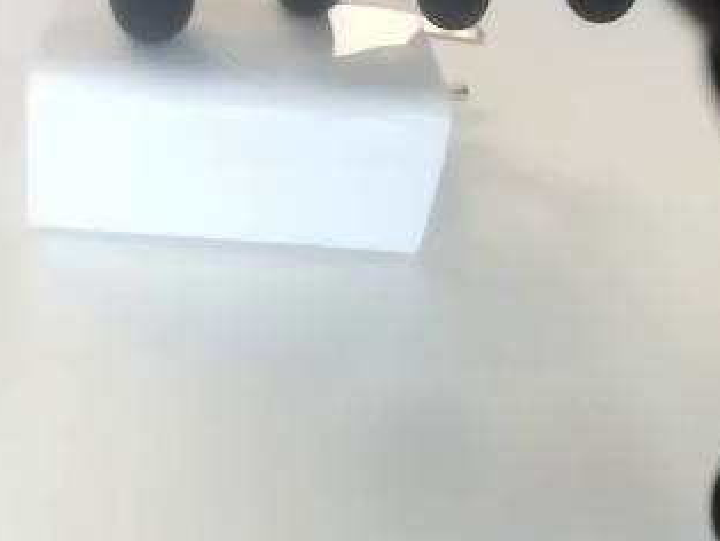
(1) I'm wondering how far the charger @ [235, 166] is from point [97, 214]. (Unit: centimetres) Leave out the unit.
Solution: 2.1
(2) Point [69, 466] and the charger @ [235, 166]: which of them is farther from the lens?
Solution: charger @ [235, 166]
(3) When you look at this photo, can you tell me which of the two, point [97, 214] or point [239, 516], is positioned farther away from the camera that took it?
Solution: point [97, 214]
(4) Would you say point [429, 539] sits under 4 cm away from the camera?
Solution: Nope.
(5) What is the depth value of point [542, 530], in centimetres? Leave out the unit.
Solution: 10.9
(6) Taking depth into account, what's the distance between point [69, 466] and point [154, 425], in centimetres? Leave out the unit.
Solution: 1.2
